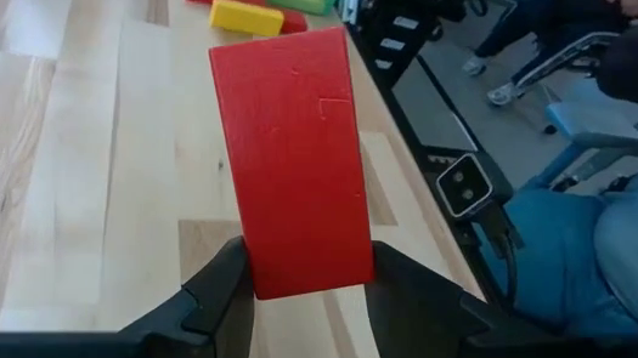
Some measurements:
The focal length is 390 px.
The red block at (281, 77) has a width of 1.1 in.
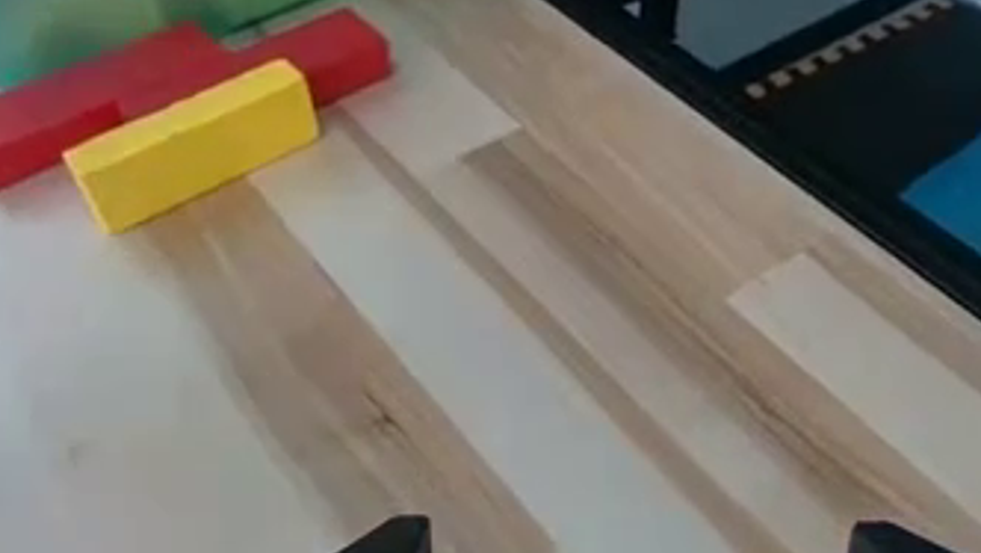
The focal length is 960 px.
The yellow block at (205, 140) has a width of 1.0 in.
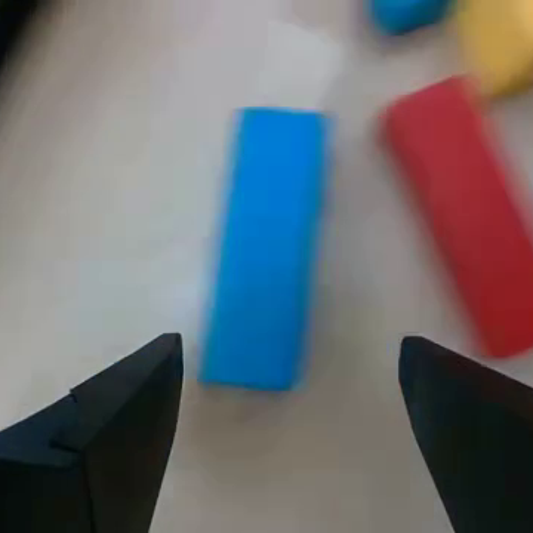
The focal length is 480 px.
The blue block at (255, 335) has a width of 1.0 in.
